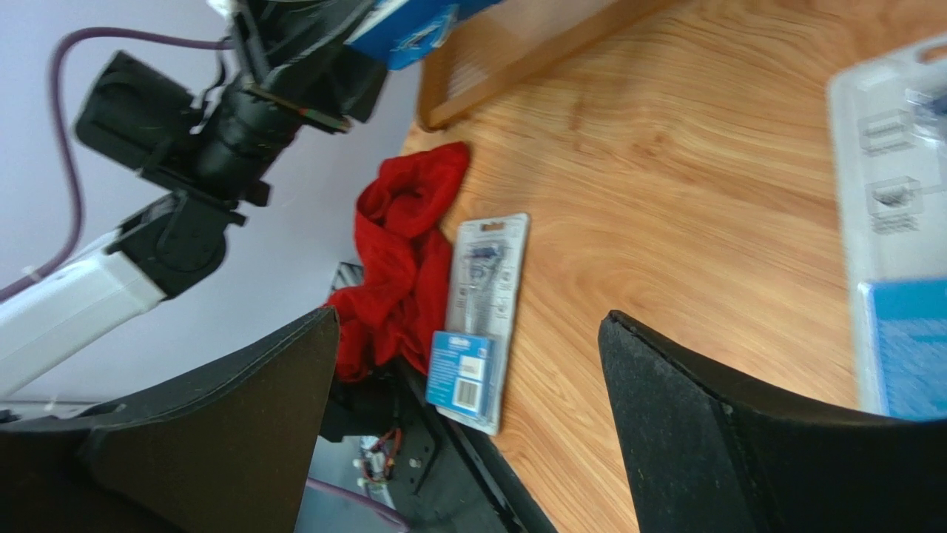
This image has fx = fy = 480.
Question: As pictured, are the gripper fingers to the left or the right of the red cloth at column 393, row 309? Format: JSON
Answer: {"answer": "right"}

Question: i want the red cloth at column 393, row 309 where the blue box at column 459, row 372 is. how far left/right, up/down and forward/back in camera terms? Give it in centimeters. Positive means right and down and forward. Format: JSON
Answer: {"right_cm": 7, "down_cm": 5, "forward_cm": -7}

